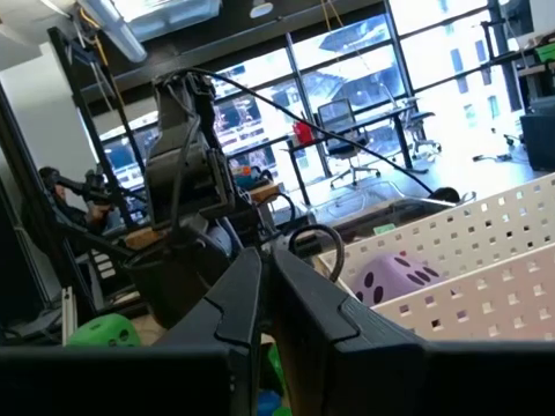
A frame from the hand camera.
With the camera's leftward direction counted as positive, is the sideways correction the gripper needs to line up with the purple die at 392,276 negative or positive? negative
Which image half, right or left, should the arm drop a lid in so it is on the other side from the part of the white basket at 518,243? left
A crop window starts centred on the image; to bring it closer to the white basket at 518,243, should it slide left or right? right
